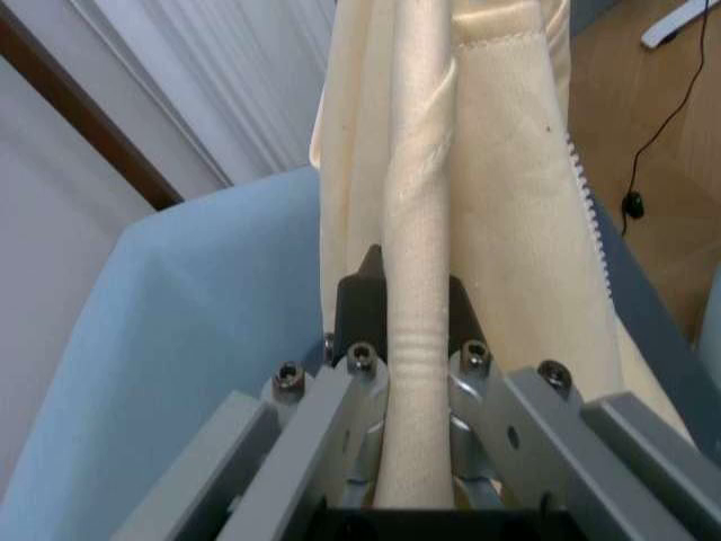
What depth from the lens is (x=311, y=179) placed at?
611mm

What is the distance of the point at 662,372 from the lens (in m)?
0.468

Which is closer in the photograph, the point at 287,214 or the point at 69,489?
the point at 69,489

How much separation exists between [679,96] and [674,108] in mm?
39

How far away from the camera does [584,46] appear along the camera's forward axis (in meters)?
1.275

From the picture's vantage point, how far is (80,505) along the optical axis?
0.409 metres

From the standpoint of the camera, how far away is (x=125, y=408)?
0.482 m

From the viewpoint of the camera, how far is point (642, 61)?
114.1 centimetres

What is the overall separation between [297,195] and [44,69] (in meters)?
0.403

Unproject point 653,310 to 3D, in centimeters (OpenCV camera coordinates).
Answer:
(41.4, 3.9, 50.1)

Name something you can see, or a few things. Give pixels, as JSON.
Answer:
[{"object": "shirt", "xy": [417, 338]}]

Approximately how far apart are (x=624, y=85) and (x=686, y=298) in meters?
0.587

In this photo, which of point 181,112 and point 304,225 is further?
point 181,112

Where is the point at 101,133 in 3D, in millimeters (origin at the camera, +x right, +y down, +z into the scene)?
(-432, -178, 614)

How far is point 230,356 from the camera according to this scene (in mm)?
663

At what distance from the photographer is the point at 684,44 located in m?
1.098

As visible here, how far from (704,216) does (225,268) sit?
1.100 m

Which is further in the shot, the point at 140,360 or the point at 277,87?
the point at 277,87
